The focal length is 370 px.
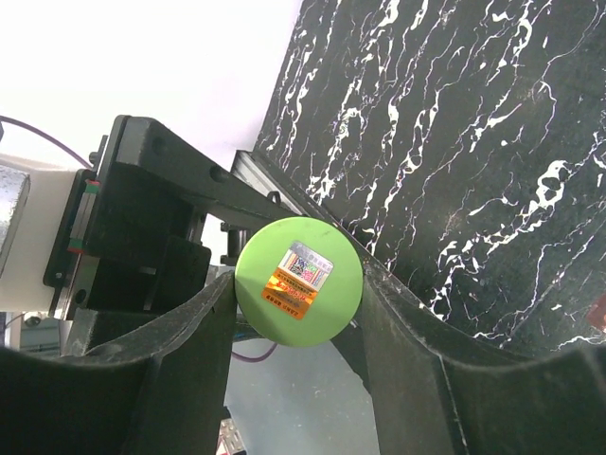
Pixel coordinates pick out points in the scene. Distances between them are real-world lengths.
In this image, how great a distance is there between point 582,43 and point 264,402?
708 mm

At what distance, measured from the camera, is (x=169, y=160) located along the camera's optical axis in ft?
0.522

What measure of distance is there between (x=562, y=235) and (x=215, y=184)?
31.2cm

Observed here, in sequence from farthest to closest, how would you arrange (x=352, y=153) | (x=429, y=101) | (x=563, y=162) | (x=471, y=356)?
(x=352, y=153) → (x=429, y=101) → (x=563, y=162) → (x=471, y=356)

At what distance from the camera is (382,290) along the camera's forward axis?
120 millimetres

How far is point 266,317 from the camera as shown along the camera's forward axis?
14.7 cm

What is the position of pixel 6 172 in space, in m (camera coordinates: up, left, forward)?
(0.016, 0.081, 0.099)

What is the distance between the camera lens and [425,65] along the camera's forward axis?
0.450m

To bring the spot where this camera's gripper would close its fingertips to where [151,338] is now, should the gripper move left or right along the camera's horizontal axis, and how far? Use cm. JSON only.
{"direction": "left", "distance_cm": 3.2}

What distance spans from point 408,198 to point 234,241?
25.1 centimetres

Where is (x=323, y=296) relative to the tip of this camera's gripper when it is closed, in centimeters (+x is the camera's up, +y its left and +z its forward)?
(-0.6, -0.9, -0.1)

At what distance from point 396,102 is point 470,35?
0.112 meters

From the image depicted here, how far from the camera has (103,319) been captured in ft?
0.459

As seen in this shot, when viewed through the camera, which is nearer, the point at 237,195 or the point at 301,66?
the point at 237,195

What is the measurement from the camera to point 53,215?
14.3cm

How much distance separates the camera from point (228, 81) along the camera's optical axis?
73.3 cm

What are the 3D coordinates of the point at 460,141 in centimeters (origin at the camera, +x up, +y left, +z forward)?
(9.9, -17.4, 40.9)

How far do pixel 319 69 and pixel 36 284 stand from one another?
574 mm

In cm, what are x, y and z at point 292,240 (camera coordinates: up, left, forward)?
(-0.4, 0.5, 14.9)

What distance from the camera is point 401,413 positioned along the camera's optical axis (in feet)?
0.298

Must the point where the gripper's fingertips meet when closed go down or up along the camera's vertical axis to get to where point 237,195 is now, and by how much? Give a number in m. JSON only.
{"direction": "up", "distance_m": 0.037}

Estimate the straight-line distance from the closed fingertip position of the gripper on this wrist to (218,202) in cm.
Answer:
6.1

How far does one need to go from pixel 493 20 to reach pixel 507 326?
0.315 metres

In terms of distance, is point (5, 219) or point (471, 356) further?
point (5, 219)

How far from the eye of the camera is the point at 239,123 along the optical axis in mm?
794

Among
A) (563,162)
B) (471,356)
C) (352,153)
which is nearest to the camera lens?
(471,356)

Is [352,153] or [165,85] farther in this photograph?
[165,85]
